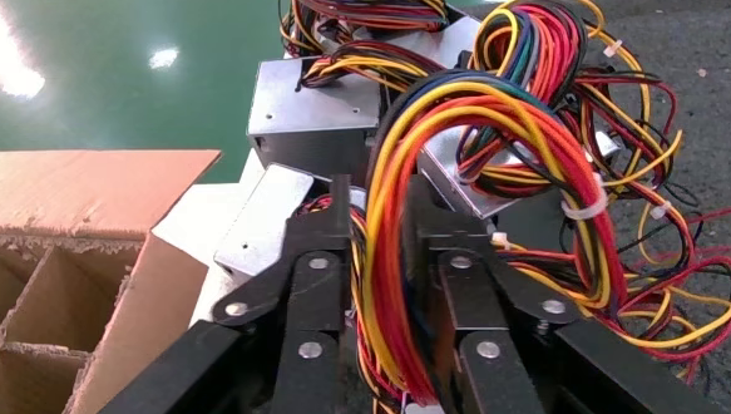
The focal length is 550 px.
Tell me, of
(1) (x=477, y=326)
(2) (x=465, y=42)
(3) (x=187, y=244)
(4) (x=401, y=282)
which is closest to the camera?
(1) (x=477, y=326)

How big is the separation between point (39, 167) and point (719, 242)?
0.580 m

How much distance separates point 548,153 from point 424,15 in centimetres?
21.7

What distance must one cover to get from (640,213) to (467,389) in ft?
1.213

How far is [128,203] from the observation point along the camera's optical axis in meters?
0.440

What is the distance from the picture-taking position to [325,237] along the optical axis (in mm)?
123

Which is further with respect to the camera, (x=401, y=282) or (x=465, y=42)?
(x=465, y=42)

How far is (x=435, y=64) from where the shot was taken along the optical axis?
330mm

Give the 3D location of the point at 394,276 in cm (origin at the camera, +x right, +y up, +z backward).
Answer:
(0.7, -1.7, -13.8)

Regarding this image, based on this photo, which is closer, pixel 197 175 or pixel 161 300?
pixel 161 300

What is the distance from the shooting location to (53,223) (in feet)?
1.413

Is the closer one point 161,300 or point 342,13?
point 342,13

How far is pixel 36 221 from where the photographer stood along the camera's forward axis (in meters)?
0.440

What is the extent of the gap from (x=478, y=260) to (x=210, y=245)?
0.337 metres

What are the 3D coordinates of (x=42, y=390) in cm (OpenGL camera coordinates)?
(-24.0, -13.6, -39.6)

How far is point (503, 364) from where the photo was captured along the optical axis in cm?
8.6

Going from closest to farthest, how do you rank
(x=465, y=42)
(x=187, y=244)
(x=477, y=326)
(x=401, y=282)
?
(x=477, y=326), (x=401, y=282), (x=465, y=42), (x=187, y=244)

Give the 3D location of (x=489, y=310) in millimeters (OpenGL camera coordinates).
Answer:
(22, -18, -99)

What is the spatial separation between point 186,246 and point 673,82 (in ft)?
1.423

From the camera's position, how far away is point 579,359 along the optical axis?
8.9 cm

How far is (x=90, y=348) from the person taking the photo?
17.56 inches

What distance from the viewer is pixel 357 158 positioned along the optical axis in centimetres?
34.5

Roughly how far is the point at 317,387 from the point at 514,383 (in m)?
0.029
